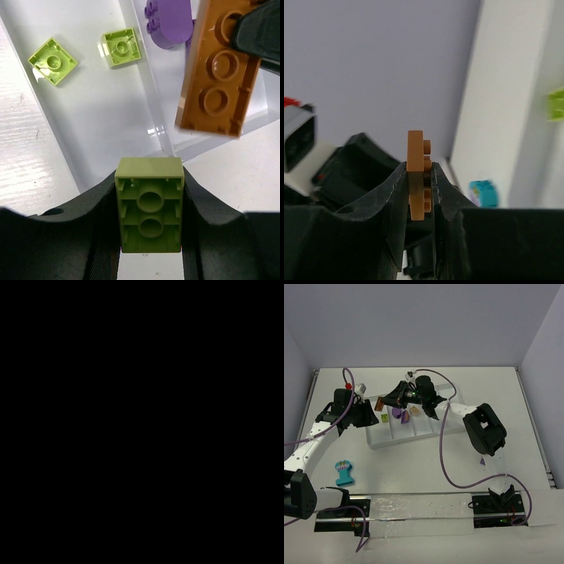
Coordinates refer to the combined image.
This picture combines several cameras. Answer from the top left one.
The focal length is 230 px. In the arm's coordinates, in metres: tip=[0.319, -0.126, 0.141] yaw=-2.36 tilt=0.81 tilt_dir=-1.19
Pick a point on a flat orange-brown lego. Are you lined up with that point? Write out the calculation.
Flat orange-brown lego: at (218, 70)
Where the gripper would land, going straight down: (115, 140)
Error right in the picture ≈ 0.014 m
Error up in the picture ≈ 0.057 m
Picture right, in the arm's axes = (cos(yaw), sin(yaw)) = (cos(-2.36), sin(-2.36)) = (-0.710, -0.704)
Picture up, in the arm's axes = (-sin(yaw), cos(yaw)) = (0.704, -0.710)
Move = error right * picture right + error up * picture up = 0.014 * (-0.710, -0.704) + 0.057 * (0.704, -0.710) = (0.030, -0.050) m
New position = tip + move = (0.319, -0.126) + (0.030, -0.050) = (0.349, -0.176) m
Distance to move = sqrt(0.030^2 + (-0.050)^2) = 0.058 m
Lined up (within 0.02 m)? 0.058 >= 0.02, so no
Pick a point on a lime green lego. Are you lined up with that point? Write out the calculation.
Lime green lego: at (149, 204)
Where the gripper would land, going straight down: (115, 140)
Error right in the picture ≈ -0.014 m, after correcting for the viewing angle (in raw pixels, the point is right of the landing spot)
Error up in the picture ≈ -0.007 m
Picture right, in the arm's axes = (cos(yaw), sin(yaw)) = (cos(-2.36), sin(-2.36)) = (-0.710, -0.704)
Picture up, in the arm's axes = (-sin(yaw), cos(yaw)) = (0.704, -0.710)
Move = error right * picture right + error up * picture up = -0.014 * (-0.710, -0.704) + (-0.007) * (0.704, -0.710) = (0.005, 0.015) m
New position = tip + move = (0.319, -0.126) + (0.005, 0.015) = (0.324, -0.111) m
Distance to move = sqrt(0.005^2 + 0.015^2) = 0.016 m
Lined up (within 0.02 m)? 0.016 < 0.02, so yes
